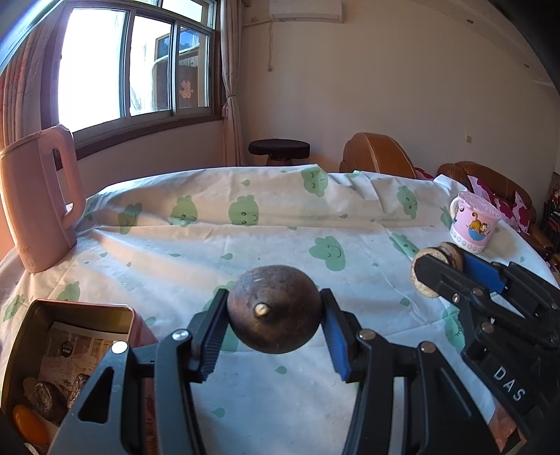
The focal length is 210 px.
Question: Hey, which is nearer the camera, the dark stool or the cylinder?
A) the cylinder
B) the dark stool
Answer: A

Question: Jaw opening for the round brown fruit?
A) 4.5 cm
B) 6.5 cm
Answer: A

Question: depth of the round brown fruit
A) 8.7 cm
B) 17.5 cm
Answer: A

